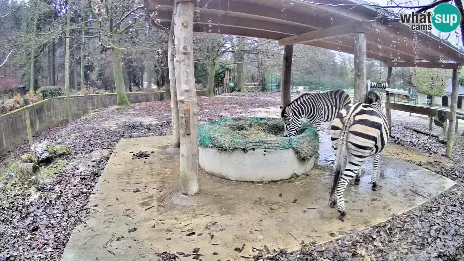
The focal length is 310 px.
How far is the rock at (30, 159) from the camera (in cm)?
676.6
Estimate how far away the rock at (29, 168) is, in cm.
617.6
